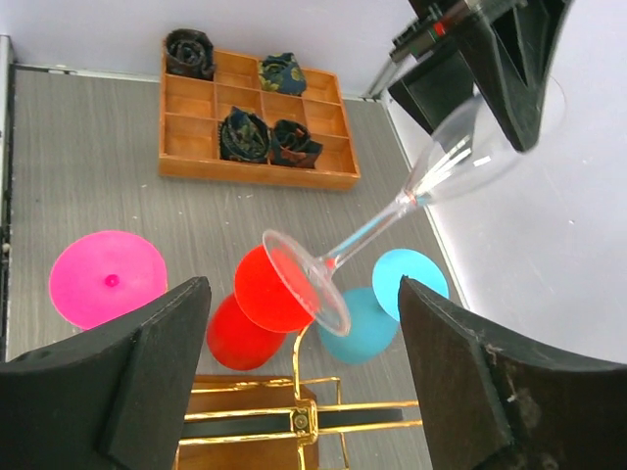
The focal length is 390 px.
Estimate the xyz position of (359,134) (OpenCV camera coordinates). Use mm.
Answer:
(109, -225, 825)

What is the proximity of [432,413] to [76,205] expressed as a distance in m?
0.577

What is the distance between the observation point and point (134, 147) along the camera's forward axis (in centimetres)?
61.6

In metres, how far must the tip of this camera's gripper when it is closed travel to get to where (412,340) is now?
0.046

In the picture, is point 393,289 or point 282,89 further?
point 282,89

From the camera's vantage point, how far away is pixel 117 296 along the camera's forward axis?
270mm

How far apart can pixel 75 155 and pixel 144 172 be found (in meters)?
0.099

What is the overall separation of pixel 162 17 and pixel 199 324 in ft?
2.251

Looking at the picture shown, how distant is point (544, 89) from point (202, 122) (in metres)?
0.532

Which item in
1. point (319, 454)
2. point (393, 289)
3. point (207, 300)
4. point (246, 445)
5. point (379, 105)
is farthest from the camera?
point (379, 105)

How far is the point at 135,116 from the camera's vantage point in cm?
64.2

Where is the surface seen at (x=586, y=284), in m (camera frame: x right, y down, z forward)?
(0.405, 0.065, 0.554)

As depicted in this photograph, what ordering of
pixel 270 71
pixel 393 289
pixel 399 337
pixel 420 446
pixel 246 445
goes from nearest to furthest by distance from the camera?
pixel 393 289, pixel 246 445, pixel 420 446, pixel 399 337, pixel 270 71

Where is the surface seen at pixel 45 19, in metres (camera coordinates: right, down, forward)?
(-0.419, -0.352, 0.608)

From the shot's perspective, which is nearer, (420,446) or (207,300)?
(207,300)

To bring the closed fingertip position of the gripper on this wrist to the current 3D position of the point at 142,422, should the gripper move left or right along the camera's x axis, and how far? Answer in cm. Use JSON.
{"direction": "left", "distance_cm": 3.7}

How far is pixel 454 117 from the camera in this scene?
0.807 ft

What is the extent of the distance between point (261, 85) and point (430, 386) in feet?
2.274

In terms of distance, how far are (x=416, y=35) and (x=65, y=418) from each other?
260 millimetres

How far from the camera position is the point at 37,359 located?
0.230ft

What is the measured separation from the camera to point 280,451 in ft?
1.598

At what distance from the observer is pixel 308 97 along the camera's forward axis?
0.787 meters

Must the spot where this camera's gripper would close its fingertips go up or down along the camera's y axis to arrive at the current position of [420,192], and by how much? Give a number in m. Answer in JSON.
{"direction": "up", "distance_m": 0.046}

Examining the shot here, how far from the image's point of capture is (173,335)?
10.9 cm

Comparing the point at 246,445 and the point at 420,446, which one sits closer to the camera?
the point at 246,445

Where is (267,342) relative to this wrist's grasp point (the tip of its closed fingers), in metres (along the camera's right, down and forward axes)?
(-0.037, 0.083, 0.228)

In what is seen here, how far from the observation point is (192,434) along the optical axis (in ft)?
0.781
